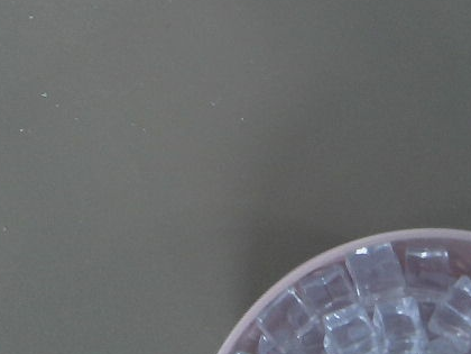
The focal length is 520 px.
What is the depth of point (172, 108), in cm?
31.5
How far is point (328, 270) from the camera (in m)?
0.253
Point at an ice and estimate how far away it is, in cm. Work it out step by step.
Location: (350, 336)
Opposite edges: (325, 347), (373, 331)
Apparent size = √((373 - 325)² + (347 - 331)²) = 51 px
True size ≈ 2.4 cm
Distance = focal length × true size / apparent size = 520 × 2.4 / 51 = 24.5 cm
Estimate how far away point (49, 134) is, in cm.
31.3
